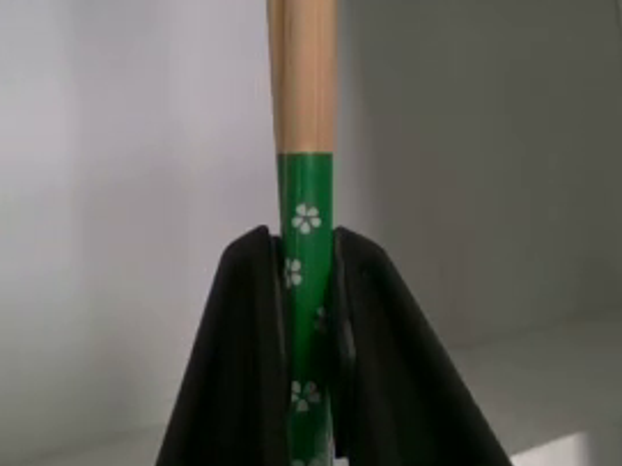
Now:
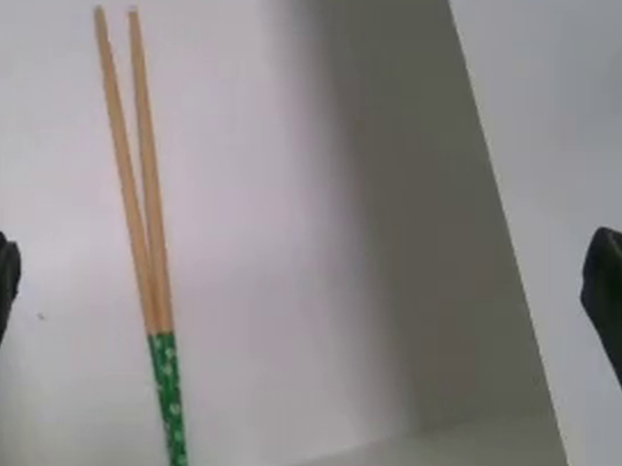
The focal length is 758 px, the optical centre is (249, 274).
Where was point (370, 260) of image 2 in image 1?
[387, 163]
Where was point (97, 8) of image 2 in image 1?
out of view
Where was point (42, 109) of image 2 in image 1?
out of view
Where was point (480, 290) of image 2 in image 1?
[499, 207]
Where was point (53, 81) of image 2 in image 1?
out of view
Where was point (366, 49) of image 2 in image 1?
out of view
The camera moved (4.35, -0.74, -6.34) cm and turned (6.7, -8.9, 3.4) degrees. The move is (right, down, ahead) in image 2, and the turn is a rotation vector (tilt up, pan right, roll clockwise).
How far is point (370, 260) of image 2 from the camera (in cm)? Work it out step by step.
Match in image 1: (387, 163)
Lens distortion: small
Without the rotation = (387, 163) rotated by (-6.7, 8.9, -3.4) degrees = (506, 238)
Shift in x = 506 - 370 = 136 px
Pixels from centre = 506 - 249 = 257 px
Depth = (focal length * move right - pixels from centre * move ahead) / shift = (758 * 4.35 - 257 * (-6.34)) / 136 = (3297.3 - (-1629.38)) / 136 = 4926.68 / 136 = 36.2 cm
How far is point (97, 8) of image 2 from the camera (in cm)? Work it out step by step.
Match in image 1: out of view, so can't triangulate
Depth by eye ~ 34.6 cm
